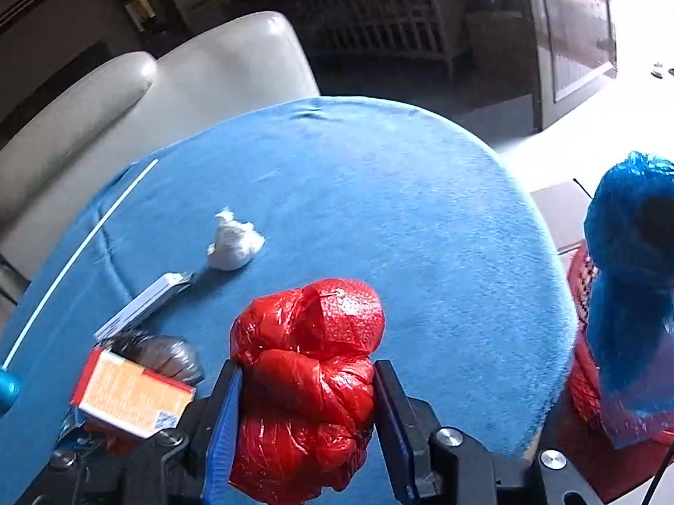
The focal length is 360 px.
**Question:** Turning the picture 90 degrees anticlockwise into portrait, which half would hold the white tissue wad, the top or bottom?
A: bottom
B: top
**Answer:** A: bottom

**Question:** If arms enter from the left and right edges of the photo and the nearer arm always does the grasp, should the left arm take the white tissue wad?
A: yes
B: no
**Answer:** A: yes

**Question:** Which way must the camera pan, right or left, for the orange carton at column 133, row 391 to leave the frame without ever passing the middle?
A: left
B: right
**Answer:** B: right

